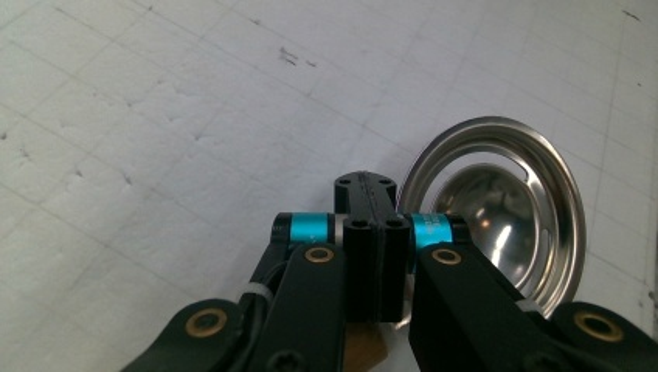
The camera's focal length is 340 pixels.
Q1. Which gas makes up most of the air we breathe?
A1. Nitrogen

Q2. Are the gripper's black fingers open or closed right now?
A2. The black fingers are closed together.

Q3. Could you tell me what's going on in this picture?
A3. A black robotic gripper with bright blue parts reaches over a pale surface marked with faint lines and small scuffs. Next to it is a shiny, round metal item with a dished centre and curved slots. A bit of something brown peeks out beneath the gripper.

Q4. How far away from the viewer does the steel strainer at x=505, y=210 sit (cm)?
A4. 9.9 cm.

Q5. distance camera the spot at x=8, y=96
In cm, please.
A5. 10.8 cm.

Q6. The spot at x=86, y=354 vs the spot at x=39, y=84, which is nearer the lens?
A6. The spot at x=86, y=354.

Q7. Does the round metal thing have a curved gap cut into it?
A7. Yes, it does.

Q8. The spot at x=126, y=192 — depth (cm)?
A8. 10.4 cm.

